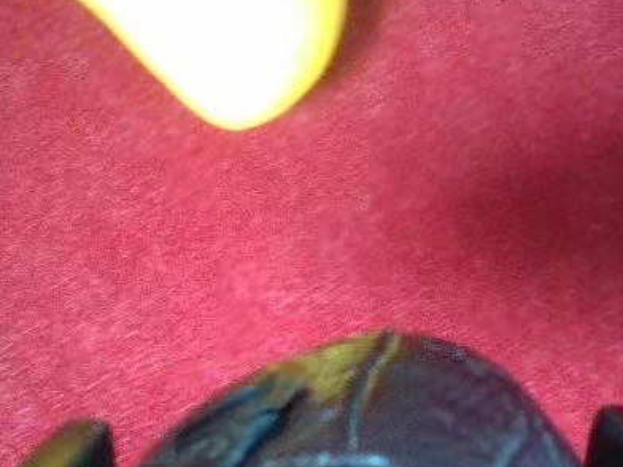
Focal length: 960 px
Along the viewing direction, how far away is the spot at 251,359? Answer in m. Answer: 0.28 metres
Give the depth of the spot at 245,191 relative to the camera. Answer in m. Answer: 0.27 metres
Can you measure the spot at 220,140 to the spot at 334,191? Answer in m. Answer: 0.03 metres
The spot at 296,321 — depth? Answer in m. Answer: 0.28 metres
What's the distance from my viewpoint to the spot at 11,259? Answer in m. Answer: 0.27 metres
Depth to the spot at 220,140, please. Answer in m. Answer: 0.27 metres
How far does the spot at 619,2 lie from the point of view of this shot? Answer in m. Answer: 0.26 metres
